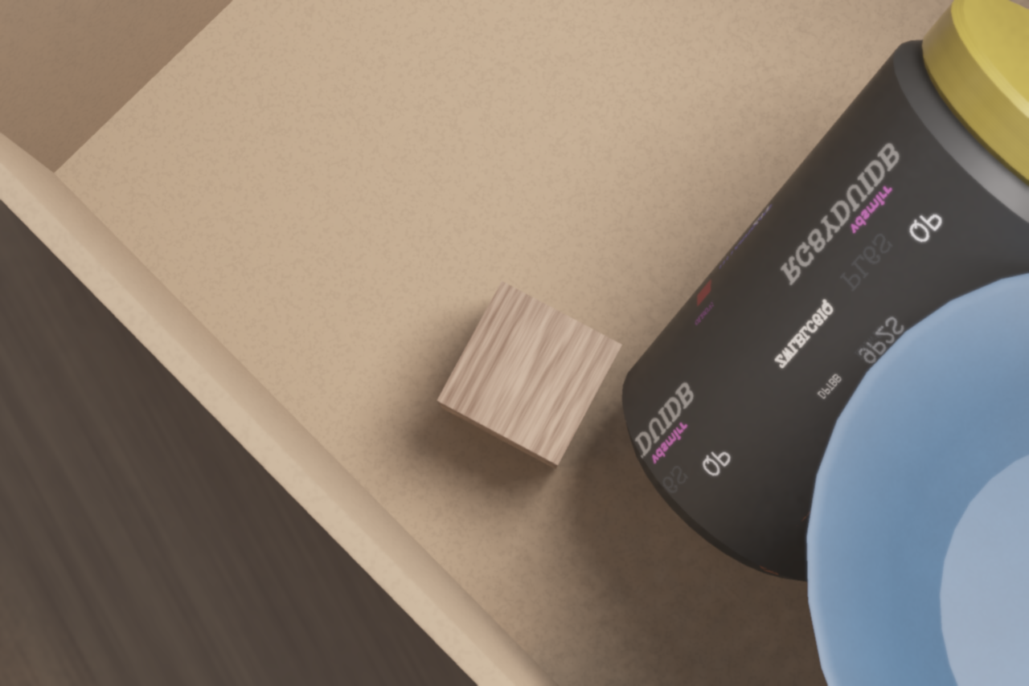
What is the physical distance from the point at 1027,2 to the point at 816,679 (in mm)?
208

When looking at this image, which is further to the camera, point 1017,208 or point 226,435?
point 226,435

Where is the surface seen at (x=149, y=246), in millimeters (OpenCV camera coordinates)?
(-107, -28, 624)

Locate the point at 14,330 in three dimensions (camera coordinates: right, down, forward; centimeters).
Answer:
(-14.6, -0.4, 62.5)

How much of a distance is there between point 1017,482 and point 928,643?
48 millimetres

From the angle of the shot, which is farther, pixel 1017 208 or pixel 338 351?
pixel 338 351

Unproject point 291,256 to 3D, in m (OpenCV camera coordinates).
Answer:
(-0.065, -0.025, 0.624)

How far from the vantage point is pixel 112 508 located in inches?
24.43

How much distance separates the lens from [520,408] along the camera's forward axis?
58.2cm

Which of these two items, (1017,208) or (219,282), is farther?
(219,282)

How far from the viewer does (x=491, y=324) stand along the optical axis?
58.4 centimetres

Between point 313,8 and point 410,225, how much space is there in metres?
0.071

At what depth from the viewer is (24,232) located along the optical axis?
2.059 ft

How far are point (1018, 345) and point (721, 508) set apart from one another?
0.092 meters

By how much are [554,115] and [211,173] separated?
10.2 cm

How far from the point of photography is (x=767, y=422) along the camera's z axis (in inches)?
20.91

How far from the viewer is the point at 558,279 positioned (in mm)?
623

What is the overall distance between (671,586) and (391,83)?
0.552 ft

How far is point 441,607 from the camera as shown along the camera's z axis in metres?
0.457

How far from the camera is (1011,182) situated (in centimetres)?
49.1

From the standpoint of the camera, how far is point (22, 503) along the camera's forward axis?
621 mm
